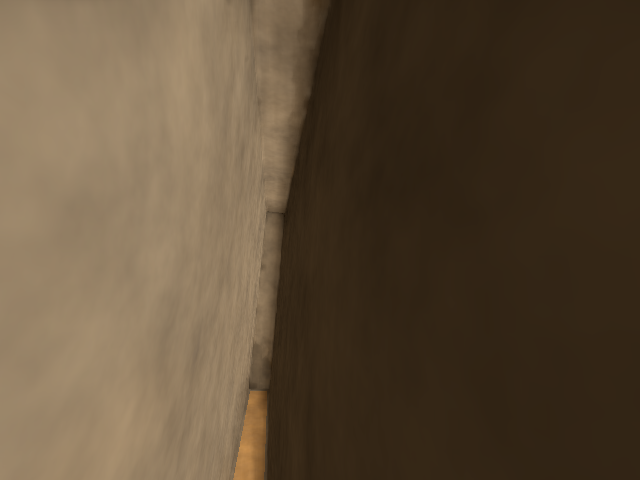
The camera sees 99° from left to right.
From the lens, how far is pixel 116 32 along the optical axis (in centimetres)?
18.7

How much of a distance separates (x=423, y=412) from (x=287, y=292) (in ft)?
3.863

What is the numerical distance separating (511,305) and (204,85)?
449 mm

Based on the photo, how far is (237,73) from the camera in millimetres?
623

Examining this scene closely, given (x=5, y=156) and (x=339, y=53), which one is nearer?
(x=5, y=156)

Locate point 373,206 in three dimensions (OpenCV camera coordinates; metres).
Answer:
(0.046, -0.029, 0.233)

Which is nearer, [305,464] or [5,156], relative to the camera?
[5,156]

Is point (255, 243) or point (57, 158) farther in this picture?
point (255, 243)

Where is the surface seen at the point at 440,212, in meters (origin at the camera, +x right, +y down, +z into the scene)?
(0.060, -0.014, 0.136)

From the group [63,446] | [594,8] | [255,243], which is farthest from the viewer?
[255,243]

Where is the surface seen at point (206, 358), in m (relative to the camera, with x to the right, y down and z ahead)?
(-0.241, 0.252, 0.578)

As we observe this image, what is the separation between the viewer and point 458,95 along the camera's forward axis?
130 millimetres

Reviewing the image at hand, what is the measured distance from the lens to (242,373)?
1.651 m

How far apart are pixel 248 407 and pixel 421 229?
257.4 cm

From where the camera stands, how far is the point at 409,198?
170mm

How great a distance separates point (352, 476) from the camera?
0.222m

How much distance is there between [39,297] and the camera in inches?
5.68

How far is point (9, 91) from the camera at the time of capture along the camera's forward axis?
119 millimetres

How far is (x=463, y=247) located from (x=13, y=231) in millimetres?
205

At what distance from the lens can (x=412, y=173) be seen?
0.169 metres

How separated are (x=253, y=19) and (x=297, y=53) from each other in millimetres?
158

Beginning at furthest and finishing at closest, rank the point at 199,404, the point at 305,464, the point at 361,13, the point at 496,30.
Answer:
the point at 199,404 → the point at 305,464 → the point at 361,13 → the point at 496,30

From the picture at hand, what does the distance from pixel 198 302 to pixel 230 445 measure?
1.239 meters
